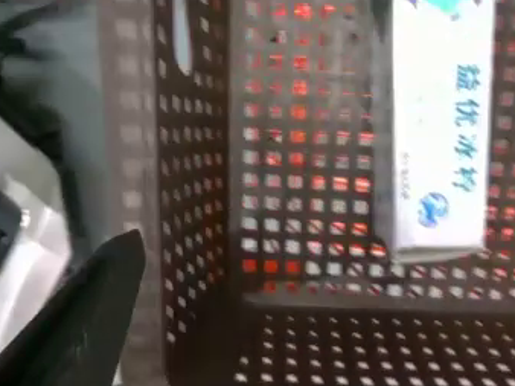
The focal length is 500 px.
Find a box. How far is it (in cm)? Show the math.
Location: (441, 128)
Opposite edges: (392, 127), (489, 127)
Size in pixels = 489 - 392 = 97 px
Physical size: about 3.7 cm
Depth = focal length * physical size / size in pixels = 500 * 3.7 / 97 = 19.1 cm
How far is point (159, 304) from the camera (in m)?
0.187
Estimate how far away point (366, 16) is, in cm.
22.7
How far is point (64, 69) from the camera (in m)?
0.963
